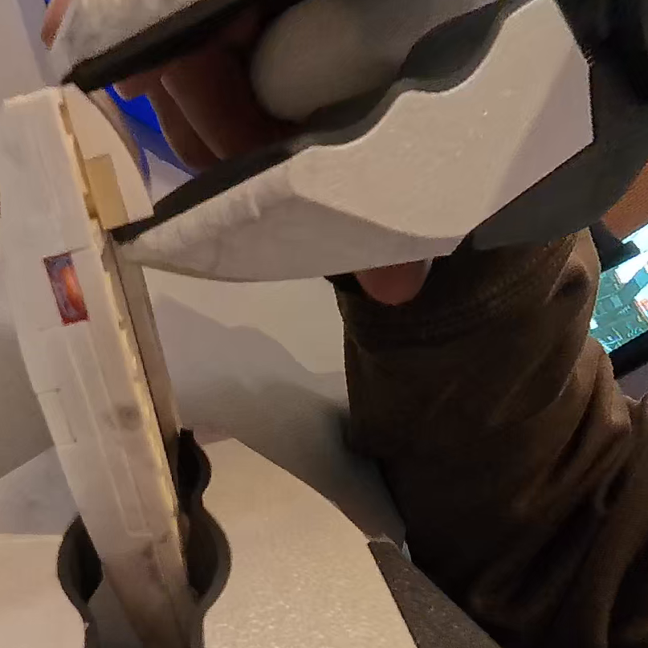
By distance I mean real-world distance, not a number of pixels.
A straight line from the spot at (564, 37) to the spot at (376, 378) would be 19 cm long.
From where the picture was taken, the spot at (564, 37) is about 14 cm away.
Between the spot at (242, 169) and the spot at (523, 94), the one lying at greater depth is the spot at (523, 94).
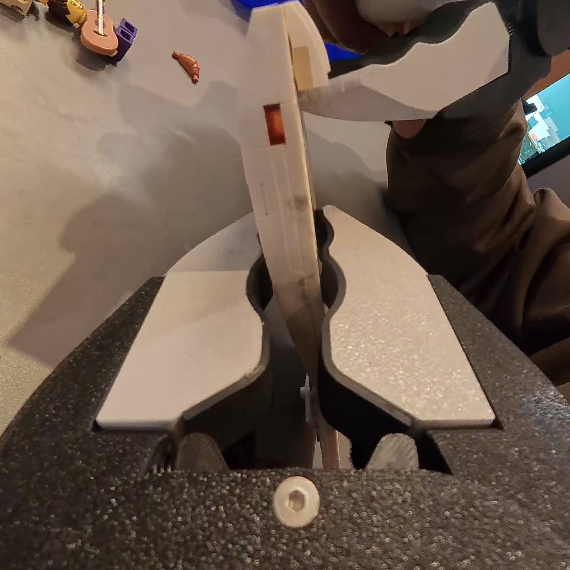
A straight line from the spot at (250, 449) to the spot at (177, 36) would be 24 cm long.
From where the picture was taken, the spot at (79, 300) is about 14 cm away.
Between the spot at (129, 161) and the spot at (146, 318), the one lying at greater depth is the spot at (129, 161).
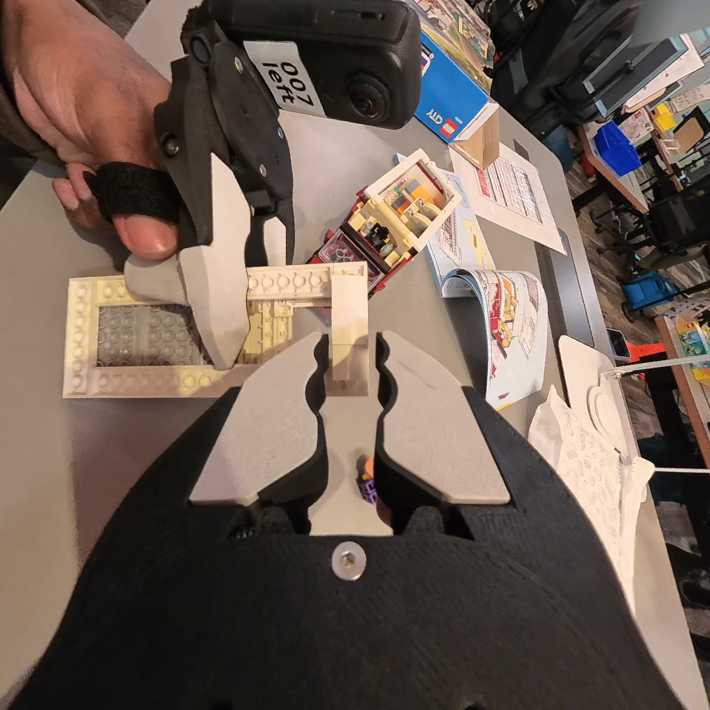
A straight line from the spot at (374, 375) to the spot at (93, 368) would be 19 cm long.
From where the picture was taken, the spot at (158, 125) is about 11 cm away.
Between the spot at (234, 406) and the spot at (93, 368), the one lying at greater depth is the spot at (93, 368).
